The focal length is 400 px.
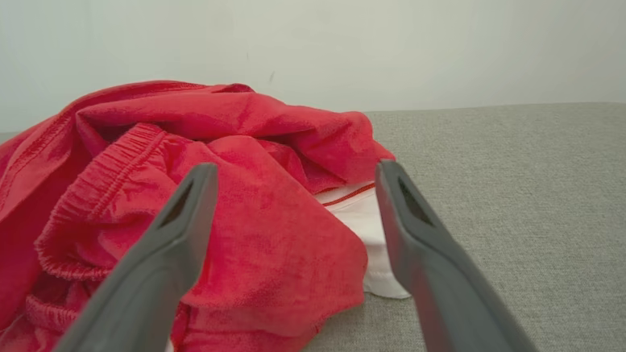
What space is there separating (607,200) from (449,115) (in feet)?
0.572

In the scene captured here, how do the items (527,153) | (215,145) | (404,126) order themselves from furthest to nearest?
(404,126), (527,153), (215,145)

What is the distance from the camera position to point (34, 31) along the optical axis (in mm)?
578

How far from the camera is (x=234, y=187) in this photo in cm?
17.9

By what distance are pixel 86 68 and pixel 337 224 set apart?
0.583m

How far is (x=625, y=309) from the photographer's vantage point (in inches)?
8.37

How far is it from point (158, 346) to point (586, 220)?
286mm

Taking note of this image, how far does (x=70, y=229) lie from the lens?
0.590 ft

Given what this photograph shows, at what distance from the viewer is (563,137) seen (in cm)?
36.5

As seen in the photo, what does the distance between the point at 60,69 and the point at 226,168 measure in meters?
0.586

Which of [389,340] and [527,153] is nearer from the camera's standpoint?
[389,340]

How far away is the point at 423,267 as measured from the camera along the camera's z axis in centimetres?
8.1

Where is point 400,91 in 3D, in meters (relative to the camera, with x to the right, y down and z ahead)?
(0.131, -0.126, 0.584)

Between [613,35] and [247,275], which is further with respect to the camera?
[613,35]

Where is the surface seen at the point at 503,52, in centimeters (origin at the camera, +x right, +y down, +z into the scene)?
(26.8, -17.3, 54.1)

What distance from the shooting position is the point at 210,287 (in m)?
0.171

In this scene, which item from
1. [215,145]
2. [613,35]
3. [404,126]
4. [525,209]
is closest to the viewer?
[215,145]

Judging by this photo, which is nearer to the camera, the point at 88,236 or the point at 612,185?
the point at 88,236

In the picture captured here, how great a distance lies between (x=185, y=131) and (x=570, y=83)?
0.567 meters

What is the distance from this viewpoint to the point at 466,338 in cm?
6.7

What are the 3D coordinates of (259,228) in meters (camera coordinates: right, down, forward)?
(-0.023, 0.023, 0.176)

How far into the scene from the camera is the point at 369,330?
0.214m

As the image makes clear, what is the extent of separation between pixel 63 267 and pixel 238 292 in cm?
8.5
